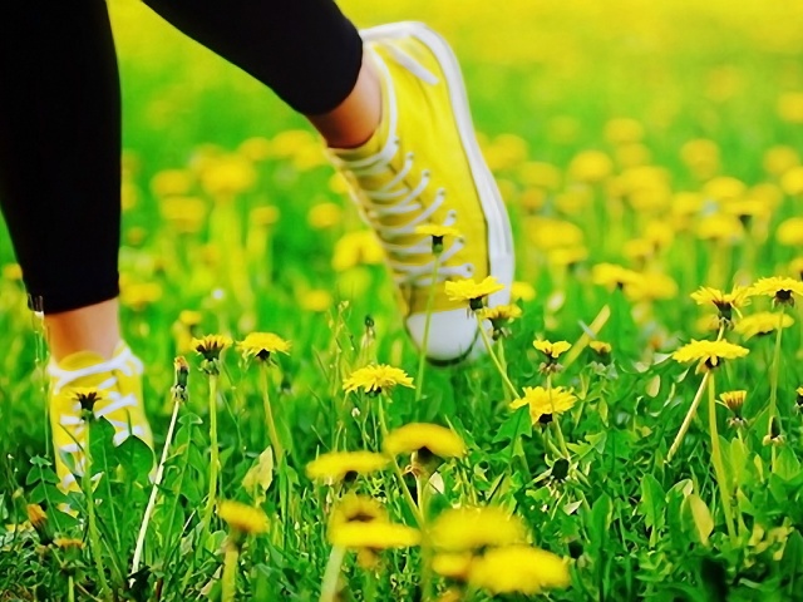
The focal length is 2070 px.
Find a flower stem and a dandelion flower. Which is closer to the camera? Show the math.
Flower stem: at (153, 491), depth ~ 109.7 cm
Dandelion flower: at (520, 571), depth ~ 99.4 cm
Depths: 99.4 < 109.7
Closer: dandelion flower
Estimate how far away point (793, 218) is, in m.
1.30
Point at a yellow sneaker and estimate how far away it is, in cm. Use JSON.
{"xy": [429, 186], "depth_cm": 132.5}
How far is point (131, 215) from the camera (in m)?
1.32
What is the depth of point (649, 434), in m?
1.15
